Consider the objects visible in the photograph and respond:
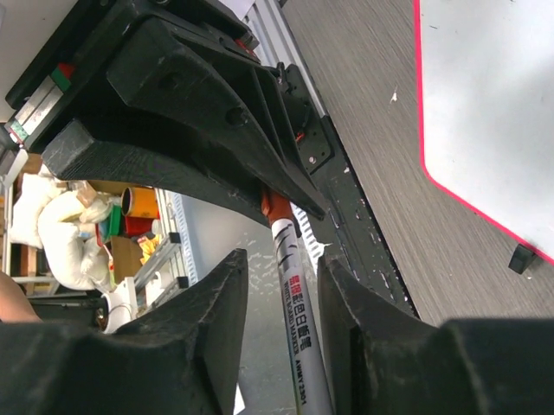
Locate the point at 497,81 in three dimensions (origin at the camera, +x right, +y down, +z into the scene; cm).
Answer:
(16.0, -9.1, 26.5)

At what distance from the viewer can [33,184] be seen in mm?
3426

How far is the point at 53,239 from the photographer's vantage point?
3.150 metres

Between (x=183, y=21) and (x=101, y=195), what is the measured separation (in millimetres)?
3341

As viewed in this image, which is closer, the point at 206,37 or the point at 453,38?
the point at 206,37

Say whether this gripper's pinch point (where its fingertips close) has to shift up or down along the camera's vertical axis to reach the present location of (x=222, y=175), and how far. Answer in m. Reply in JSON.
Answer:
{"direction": "up", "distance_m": 0.034}

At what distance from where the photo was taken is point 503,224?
348mm

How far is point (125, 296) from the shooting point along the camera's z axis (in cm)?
106.1

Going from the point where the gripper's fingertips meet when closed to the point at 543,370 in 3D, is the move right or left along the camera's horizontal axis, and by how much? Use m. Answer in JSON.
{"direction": "right", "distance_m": 0.021}

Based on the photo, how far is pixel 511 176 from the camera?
1.002ft

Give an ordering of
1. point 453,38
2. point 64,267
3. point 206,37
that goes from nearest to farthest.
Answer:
point 206,37, point 453,38, point 64,267

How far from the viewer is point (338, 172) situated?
1.801 feet

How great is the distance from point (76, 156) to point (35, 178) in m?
3.963

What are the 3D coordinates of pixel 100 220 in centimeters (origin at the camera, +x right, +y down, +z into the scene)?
(-148.0, 11.5, 319.2)

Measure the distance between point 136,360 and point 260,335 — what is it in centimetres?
64.2

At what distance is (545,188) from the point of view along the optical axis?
0.278 meters

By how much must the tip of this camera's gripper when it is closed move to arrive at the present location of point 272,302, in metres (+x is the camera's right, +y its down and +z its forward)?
(-0.010, 0.141, 0.485)

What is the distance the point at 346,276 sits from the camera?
0.366ft

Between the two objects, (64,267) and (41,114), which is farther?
(64,267)

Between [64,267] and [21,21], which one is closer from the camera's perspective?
[21,21]

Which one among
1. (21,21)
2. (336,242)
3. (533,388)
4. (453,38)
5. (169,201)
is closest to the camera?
(533,388)

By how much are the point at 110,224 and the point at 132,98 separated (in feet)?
10.782

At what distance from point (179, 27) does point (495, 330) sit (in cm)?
11.7

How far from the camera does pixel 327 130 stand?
1.871 ft

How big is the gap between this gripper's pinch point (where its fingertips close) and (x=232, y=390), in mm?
53

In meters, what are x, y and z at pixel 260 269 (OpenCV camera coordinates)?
(-0.028, 0.110, 0.668)

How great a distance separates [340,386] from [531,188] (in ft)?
0.923
